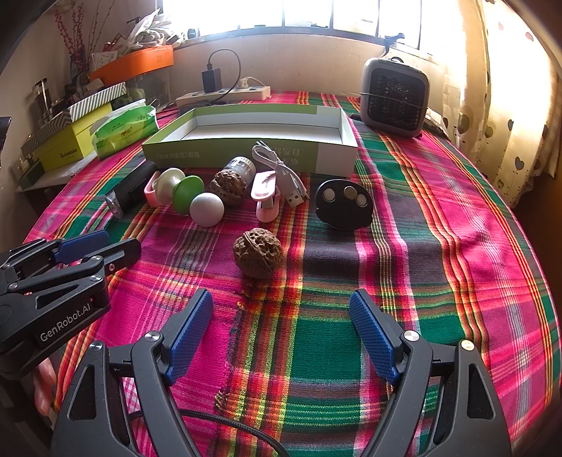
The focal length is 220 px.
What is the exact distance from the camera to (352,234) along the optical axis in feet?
0.51

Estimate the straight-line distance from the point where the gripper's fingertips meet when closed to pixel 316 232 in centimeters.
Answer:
5.4

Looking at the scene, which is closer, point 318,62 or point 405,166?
point 405,166

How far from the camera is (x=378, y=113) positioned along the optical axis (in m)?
0.29

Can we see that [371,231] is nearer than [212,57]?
Yes

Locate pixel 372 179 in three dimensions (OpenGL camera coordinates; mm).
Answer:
(95, 57, -202)

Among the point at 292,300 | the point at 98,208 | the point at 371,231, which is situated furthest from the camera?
the point at 98,208

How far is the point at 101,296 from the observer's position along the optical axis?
0.07 m

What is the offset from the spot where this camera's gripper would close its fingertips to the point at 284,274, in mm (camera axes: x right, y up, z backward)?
(2, 12, -5)

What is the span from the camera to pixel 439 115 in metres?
0.35

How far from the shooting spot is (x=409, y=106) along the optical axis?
0.26 m

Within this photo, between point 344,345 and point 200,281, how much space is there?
0.10 m

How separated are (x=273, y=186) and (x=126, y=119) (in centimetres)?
36.2

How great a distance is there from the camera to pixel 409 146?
0.923 ft

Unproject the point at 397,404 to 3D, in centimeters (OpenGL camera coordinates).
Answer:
(3.3, -4.7, -4.0)

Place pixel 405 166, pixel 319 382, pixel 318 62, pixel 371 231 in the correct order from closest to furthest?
pixel 319 382, pixel 371 231, pixel 405 166, pixel 318 62

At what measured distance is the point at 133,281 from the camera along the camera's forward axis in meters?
0.13

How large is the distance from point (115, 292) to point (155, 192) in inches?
3.51

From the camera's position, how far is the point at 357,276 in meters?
0.13

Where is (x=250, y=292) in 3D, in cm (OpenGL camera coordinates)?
(-1.7, -3.4, -12.5)

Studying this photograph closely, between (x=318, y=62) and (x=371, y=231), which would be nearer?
(x=371, y=231)

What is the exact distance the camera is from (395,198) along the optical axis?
186 millimetres

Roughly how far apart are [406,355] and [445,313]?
7.6 centimetres

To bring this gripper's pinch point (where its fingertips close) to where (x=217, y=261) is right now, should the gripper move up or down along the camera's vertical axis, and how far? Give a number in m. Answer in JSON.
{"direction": "up", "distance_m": 0.019}

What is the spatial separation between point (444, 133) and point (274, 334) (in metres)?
0.55

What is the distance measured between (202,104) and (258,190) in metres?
0.42

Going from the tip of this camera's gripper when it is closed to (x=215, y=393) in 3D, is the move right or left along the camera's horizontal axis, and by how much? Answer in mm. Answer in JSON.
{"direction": "left", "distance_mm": 33}
